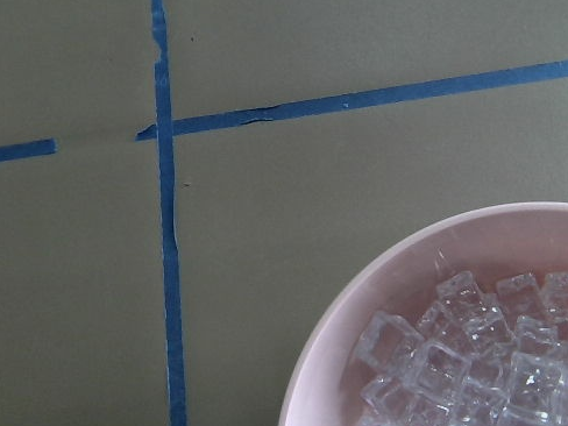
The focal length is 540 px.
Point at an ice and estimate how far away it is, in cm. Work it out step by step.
Location: (389, 341)
Edges: (371, 367), (404, 319)
Size in pixels = √((404 − 371)² + (367 − 319)²) = 58 px
Real size ≈ 2.8 cm
Distance from the camera = focal length × real size ÷ size in pixels = 540 × 2.8 ÷ 58 = 26.1 cm
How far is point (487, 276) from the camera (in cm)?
26.6
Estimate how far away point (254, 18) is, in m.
0.346
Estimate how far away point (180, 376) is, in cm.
30.9
